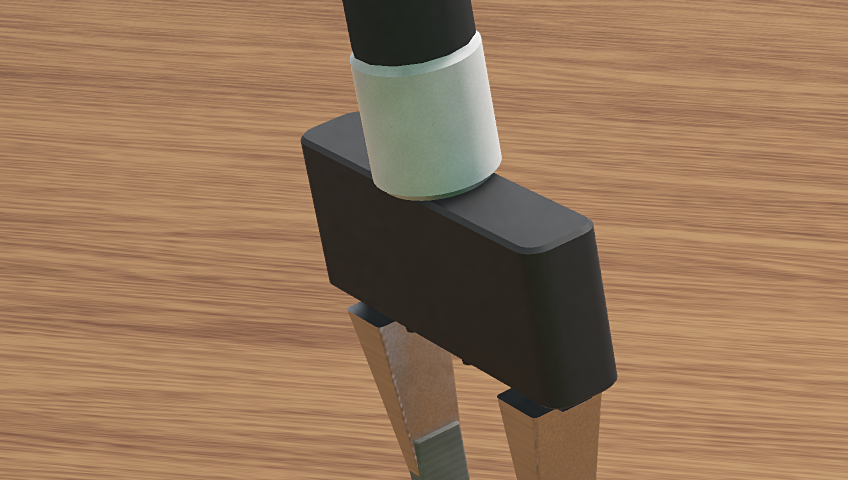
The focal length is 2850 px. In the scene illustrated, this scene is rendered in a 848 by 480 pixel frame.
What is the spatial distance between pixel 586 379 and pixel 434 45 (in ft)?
0.376

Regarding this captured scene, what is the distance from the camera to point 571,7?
247.8 cm

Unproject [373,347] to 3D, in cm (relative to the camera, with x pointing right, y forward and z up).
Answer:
(-1.7, 98.7, -3.7)

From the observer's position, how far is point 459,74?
35.15 inches

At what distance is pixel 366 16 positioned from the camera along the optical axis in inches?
34.83

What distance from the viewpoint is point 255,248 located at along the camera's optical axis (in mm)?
2037

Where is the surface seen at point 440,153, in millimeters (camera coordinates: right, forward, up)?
(5, 900, 27)

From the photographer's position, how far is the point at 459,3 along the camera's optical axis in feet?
2.914

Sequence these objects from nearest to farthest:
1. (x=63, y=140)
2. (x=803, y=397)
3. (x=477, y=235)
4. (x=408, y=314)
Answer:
1. (x=477, y=235)
2. (x=408, y=314)
3. (x=803, y=397)
4. (x=63, y=140)

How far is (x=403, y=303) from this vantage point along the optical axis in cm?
95.1

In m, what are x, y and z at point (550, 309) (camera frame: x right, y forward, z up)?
(0.039, 0.876, -0.021)

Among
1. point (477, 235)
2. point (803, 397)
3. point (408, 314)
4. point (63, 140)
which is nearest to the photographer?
point (477, 235)

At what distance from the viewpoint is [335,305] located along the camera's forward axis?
1955 mm

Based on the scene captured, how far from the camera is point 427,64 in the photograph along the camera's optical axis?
2.915 feet

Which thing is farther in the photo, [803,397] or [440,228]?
[803,397]

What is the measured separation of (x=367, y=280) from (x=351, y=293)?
0.017 meters

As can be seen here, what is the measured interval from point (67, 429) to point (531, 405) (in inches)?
36.42

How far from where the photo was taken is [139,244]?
204.2 cm

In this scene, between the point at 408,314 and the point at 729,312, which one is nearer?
the point at 408,314

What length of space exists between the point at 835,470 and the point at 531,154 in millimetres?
514

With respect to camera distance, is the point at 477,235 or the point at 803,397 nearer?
the point at 477,235

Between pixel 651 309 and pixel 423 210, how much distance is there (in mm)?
1050

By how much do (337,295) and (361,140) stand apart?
1.010 metres
